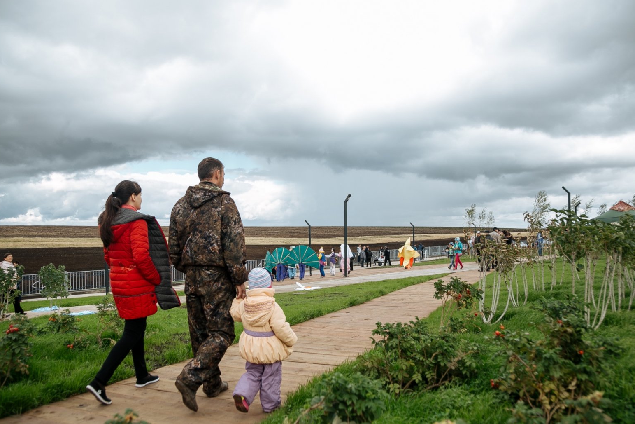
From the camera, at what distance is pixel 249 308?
3.64 meters

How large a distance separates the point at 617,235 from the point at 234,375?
188 inches

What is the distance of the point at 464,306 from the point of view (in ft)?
19.1

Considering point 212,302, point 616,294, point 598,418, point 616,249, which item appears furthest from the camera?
point 616,294

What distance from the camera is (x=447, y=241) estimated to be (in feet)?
246

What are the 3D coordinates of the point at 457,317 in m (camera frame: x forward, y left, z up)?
(7.42, -2.40, -1.80)

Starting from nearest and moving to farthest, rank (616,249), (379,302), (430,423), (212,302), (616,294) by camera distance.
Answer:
(430,423), (212,302), (616,249), (616,294), (379,302)

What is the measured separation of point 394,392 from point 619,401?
1628mm

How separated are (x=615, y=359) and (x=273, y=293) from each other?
9.23 ft

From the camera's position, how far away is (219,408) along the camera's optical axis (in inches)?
146

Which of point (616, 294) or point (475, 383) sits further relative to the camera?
point (616, 294)

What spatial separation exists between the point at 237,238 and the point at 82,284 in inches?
878

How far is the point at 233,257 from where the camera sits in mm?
3745

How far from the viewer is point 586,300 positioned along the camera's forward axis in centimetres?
599

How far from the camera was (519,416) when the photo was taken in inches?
101

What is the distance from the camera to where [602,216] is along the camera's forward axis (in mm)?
23796

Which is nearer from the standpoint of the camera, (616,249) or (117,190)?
(117,190)

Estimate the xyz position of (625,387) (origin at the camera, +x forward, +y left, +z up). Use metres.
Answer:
(3.09, -2.21, -1.26)

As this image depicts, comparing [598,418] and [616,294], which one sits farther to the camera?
[616,294]

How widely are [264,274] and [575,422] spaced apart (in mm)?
2432

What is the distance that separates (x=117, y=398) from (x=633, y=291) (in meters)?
7.02

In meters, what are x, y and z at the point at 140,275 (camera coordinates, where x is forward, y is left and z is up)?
(4.01, 1.61, -0.57)

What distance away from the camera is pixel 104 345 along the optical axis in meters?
5.67
